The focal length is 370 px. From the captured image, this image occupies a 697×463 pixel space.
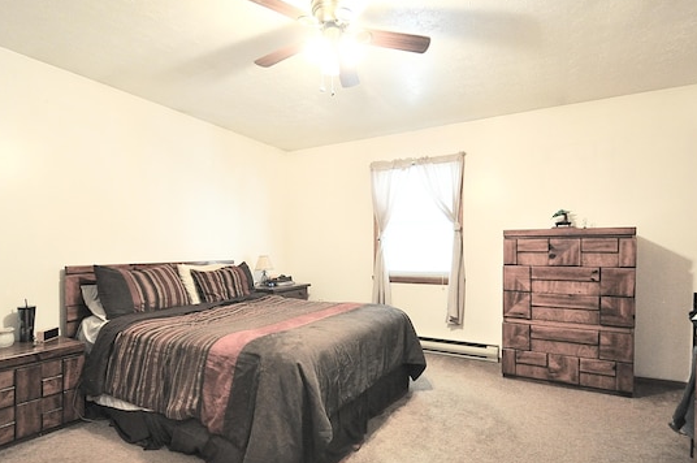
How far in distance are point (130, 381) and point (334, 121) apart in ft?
10.1

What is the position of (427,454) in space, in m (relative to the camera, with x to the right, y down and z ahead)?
(0.47, 1.32, 2.11)

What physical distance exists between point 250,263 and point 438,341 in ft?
8.19

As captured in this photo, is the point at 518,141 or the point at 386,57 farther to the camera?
the point at 518,141

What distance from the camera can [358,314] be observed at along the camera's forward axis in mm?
2791

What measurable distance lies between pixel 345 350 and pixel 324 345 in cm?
18

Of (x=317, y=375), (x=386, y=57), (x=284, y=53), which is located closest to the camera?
(x=317, y=375)

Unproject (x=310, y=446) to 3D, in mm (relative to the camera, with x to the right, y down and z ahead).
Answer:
(-195, 1112, 1867)

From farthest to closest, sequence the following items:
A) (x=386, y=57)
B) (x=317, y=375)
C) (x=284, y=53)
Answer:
(x=386, y=57) → (x=284, y=53) → (x=317, y=375)

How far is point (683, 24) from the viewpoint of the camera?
229 cm

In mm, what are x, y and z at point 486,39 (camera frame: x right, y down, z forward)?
(934, -1282, 2509)

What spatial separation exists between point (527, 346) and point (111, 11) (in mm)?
3934

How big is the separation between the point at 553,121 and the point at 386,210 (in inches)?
78.1

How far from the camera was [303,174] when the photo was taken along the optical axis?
17.3 feet

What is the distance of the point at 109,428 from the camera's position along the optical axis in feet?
8.25

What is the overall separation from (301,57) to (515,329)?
2.91 metres

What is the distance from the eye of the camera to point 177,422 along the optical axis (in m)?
2.18

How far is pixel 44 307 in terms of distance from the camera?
285 cm

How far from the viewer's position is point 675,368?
313 centimetres

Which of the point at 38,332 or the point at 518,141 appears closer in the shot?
the point at 38,332

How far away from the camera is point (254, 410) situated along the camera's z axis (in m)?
1.84

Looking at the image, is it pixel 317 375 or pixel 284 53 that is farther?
pixel 284 53

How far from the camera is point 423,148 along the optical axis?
4.41 metres
